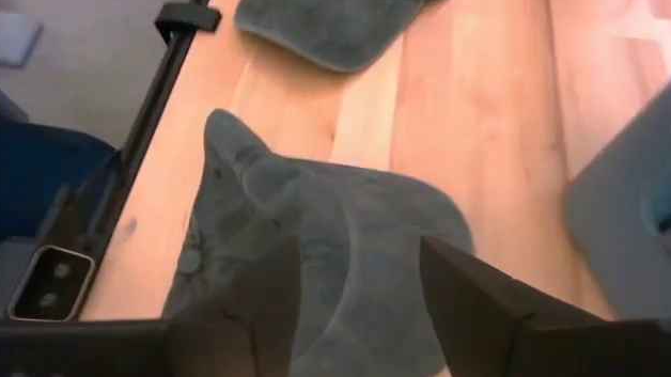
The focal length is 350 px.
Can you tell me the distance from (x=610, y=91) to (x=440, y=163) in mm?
168

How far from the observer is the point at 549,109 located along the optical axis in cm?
29.0

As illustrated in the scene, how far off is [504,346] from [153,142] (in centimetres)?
29.9

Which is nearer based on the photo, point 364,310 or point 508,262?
point 364,310

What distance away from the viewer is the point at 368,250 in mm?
202

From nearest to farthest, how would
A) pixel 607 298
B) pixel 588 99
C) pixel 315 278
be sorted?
pixel 315 278
pixel 607 298
pixel 588 99

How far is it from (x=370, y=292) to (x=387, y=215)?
49 mm

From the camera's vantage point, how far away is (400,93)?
0.30m

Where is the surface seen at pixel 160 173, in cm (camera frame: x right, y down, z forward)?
(-13.9, -1.2, 27.5)

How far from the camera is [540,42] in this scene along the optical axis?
32.0 centimetres

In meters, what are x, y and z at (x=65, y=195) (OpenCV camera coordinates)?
(-0.190, 0.005, 0.241)

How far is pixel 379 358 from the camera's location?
19.4 cm

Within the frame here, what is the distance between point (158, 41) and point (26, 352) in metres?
0.39

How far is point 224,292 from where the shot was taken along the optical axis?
67mm

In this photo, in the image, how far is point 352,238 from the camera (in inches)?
7.95

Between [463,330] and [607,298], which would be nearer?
[463,330]

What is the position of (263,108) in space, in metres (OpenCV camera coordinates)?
(-0.062, -0.069, 0.298)

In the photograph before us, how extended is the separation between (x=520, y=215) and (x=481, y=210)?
0.03 meters

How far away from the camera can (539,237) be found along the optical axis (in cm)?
24.7

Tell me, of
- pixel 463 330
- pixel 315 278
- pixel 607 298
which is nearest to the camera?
pixel 463 330

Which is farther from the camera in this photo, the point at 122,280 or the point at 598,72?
the point at 598,72

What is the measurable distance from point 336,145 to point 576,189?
7.01 inches

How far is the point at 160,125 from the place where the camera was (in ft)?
0.97
